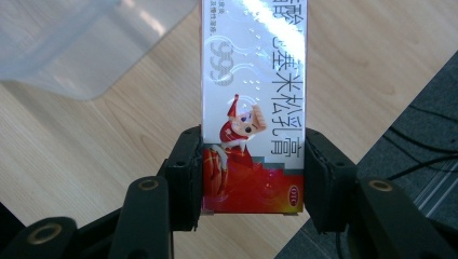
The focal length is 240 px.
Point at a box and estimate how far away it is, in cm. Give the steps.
Position in the image: (253, 29)
Edges: (203, 106), (305, 106)
Apparent size = 305 - 203 = 102 px
Actual size ≈ 3.9 cm
Distance = focal length · actual size / apparent size = 240 · 3.9 / 102 = 9.2 cm
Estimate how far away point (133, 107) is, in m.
0.23
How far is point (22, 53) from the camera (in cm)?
22.9
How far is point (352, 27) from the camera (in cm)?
25.6
